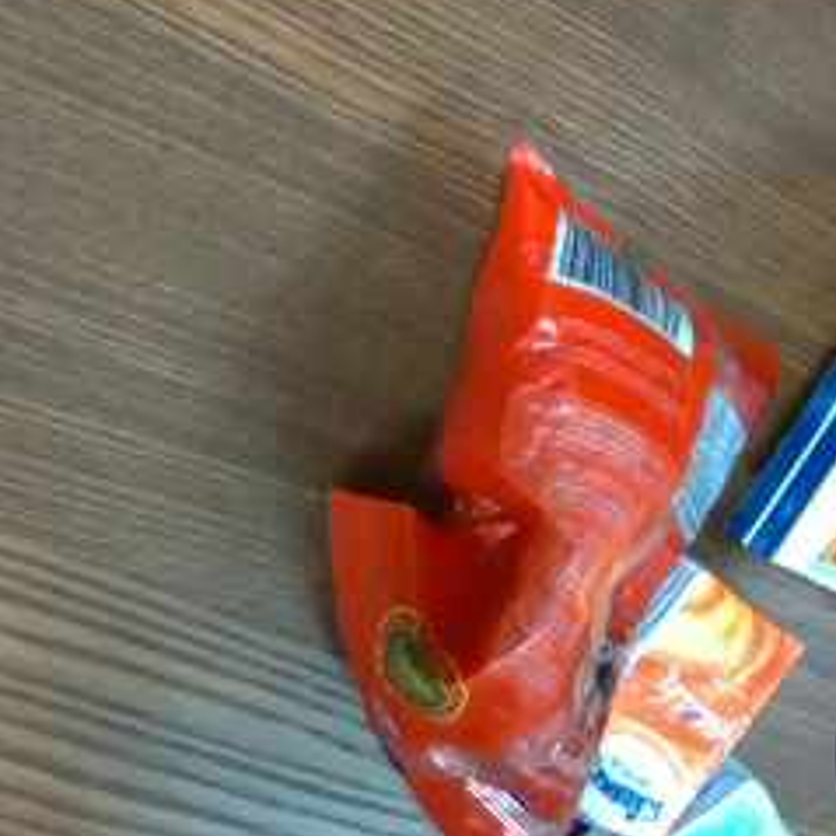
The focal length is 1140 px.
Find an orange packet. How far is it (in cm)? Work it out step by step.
Position in the image: (715, 652)
Edges: (593, 821), (745, 603)
Span in pixels = sqrt((745 - 593)**2 + (821 - 603)**2) = 266 px
Real span ~ 7.1 cm
Depth = focal length * real span / span in pixels = 1140 * 7.1 / 266 = 30.4 cm
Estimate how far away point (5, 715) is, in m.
0.27
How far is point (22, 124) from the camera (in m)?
0.24
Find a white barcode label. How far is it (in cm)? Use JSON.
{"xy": [592, 267], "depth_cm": 24.9}
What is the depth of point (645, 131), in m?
0.28
